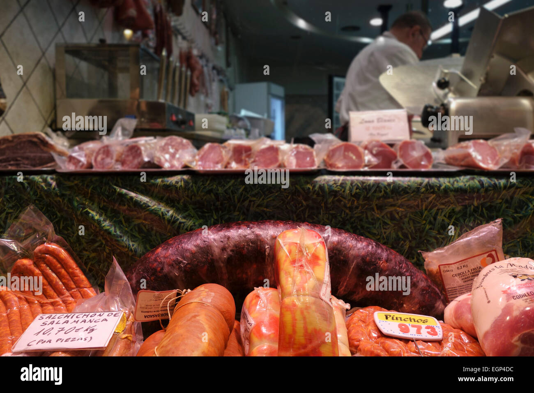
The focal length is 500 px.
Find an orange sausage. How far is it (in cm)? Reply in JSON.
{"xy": [67, 267], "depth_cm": 73.9}
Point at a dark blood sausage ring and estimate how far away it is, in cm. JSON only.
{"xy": [256, 266], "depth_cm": 77.2}
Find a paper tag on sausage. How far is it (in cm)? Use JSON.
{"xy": [69, 331], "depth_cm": 60.4}
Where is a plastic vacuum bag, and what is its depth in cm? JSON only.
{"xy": [464, 259], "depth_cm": 78.2}
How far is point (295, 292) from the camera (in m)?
0.584
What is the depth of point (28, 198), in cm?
91.5
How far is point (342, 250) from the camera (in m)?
0.759
